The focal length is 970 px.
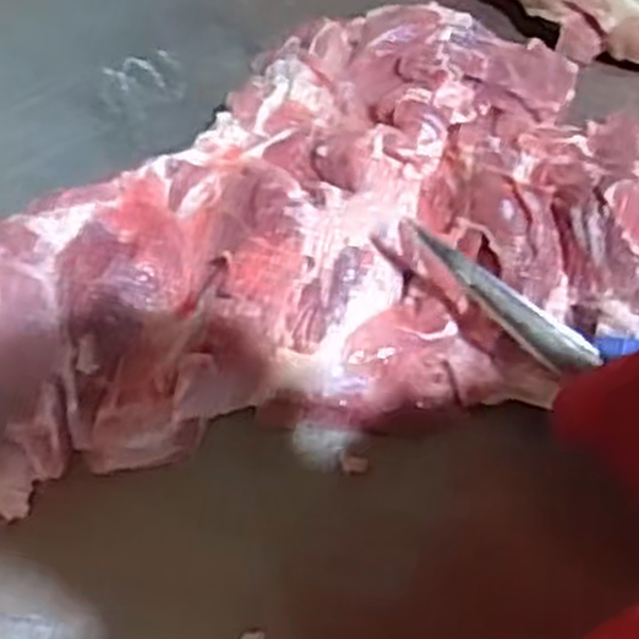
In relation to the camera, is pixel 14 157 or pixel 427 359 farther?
pixel 14 157

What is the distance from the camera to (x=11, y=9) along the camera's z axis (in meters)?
0.851

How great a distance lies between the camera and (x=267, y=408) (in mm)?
702

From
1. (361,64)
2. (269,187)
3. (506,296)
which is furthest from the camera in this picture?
(361,64)

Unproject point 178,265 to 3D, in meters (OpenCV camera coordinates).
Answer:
(-0.104, -0.040, 0.702)

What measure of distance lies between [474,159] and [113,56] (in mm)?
344

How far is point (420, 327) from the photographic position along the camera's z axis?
69.0cm

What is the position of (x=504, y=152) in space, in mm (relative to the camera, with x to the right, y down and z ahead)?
(138, -126, 731)

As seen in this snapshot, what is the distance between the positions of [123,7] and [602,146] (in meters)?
0.442

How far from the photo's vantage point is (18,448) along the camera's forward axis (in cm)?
66.7

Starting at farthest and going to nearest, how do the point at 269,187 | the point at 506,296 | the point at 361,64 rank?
the point at 361,64
the point at 269,187
the point at 506,296

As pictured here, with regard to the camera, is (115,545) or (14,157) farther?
(14,157)

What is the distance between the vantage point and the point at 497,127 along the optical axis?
29.87 inches

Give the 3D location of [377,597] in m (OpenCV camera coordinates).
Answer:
(0.039, 0.189, 0.676)

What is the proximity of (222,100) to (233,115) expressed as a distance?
0.045 metres

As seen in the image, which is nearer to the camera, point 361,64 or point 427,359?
point 427,359

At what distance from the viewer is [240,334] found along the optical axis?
0.671 m

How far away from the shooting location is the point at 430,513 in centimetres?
69.8

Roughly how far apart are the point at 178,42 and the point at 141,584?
477 millimetres

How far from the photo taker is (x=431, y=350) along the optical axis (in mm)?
695

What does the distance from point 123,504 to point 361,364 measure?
193 mm

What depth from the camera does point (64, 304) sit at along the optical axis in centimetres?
66.2

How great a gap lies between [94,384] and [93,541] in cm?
10.7
